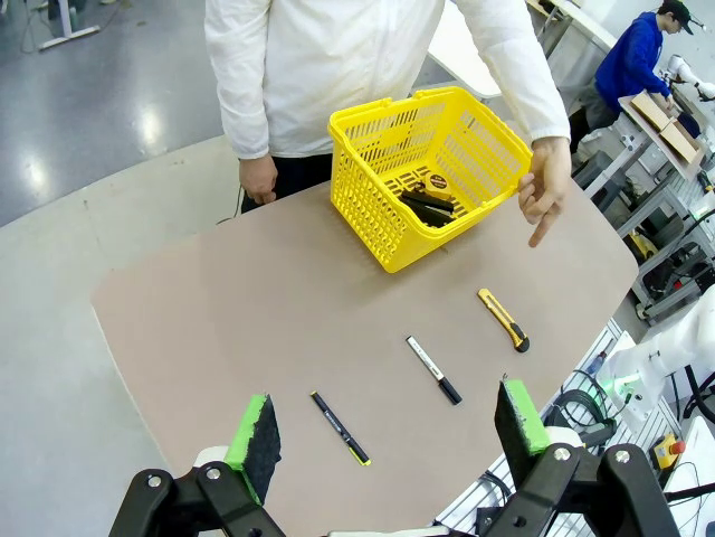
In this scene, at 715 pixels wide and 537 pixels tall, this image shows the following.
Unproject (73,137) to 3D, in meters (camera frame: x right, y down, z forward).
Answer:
(-1.493, -0.719, 1.679)

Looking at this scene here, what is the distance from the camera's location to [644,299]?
2.10m

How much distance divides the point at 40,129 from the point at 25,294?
40.82 inches

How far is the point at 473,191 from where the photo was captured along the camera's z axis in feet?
2.71

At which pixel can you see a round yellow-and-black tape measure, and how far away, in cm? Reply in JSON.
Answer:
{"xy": [435, 180], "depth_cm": 82.8}

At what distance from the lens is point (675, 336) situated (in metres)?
0.74

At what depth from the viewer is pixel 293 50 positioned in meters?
0.57

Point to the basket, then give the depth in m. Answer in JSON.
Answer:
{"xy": [374, 201], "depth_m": 0.605}

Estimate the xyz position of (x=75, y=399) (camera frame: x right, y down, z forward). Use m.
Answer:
(-1.012, 0.454, 1.161)

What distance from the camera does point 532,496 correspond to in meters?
0.07

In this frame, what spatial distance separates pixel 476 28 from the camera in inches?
22.51

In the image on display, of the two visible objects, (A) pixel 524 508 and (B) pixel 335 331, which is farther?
(B) pixel 335 331

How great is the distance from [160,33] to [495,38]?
2.69 metres

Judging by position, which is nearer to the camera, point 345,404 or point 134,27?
point 345,404

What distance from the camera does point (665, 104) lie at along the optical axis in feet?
5.69

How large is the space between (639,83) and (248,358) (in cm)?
231.4

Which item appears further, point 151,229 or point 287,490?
point 151,229

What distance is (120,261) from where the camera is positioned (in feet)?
4.81

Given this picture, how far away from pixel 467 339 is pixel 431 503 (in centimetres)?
29.2
